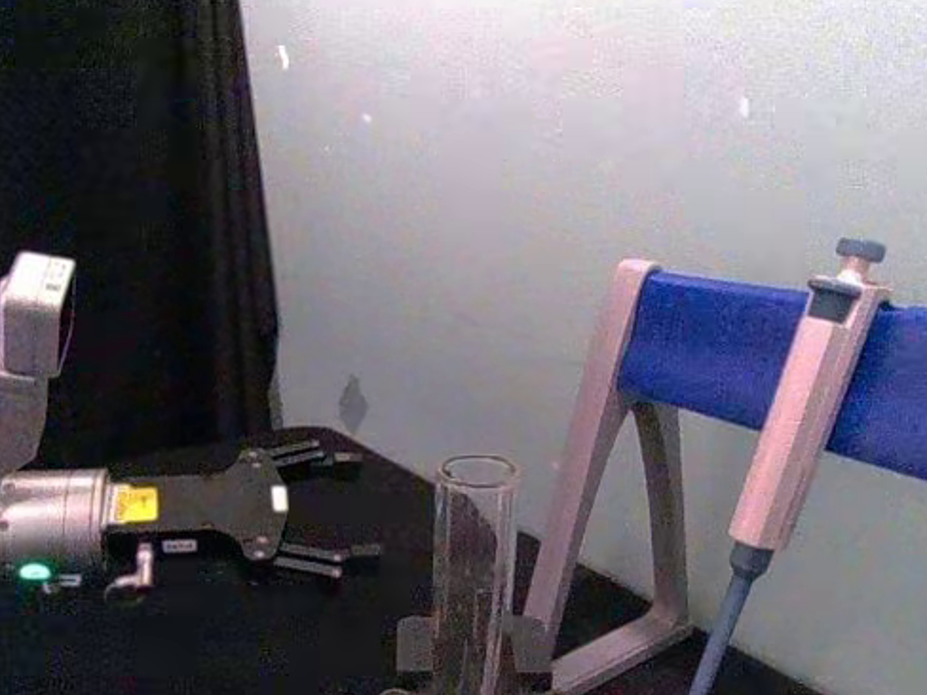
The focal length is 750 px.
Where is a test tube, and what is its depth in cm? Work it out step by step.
Pixel: (475, 487)
Edges: (434, 622), (506, 625)
Apparent size = √((506 − 434)² + (625 − 622)²) = 72 px
Actual size ≈ 1.4 cm
Depth = focal length × actual size / apparent size = 750 × 1.4 / 72 = 14.6 cm
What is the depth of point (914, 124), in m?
0.386
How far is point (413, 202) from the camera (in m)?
0.747
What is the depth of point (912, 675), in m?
0.437
